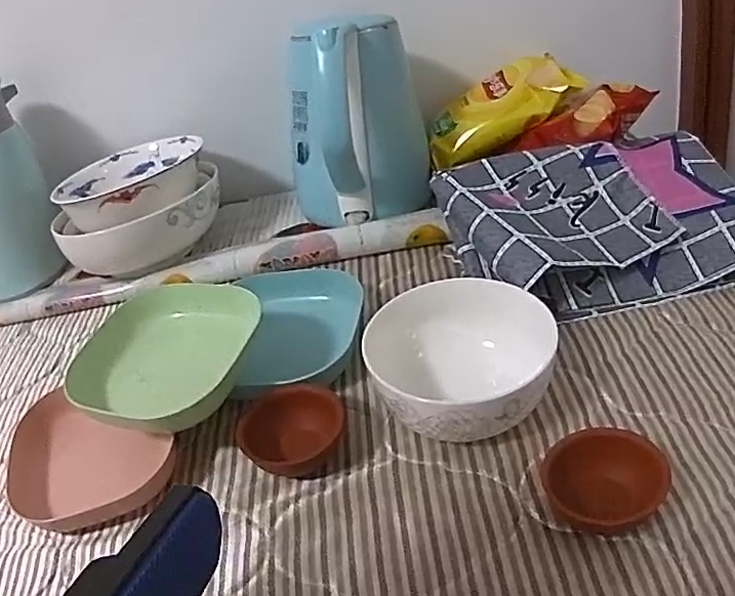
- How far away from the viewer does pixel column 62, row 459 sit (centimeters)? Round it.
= 44
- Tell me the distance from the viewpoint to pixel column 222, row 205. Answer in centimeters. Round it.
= 79
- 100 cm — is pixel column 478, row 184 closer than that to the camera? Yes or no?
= yes
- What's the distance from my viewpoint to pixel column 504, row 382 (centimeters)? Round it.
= 41
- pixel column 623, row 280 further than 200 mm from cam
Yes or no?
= yes
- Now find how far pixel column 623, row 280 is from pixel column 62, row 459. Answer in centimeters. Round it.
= 48
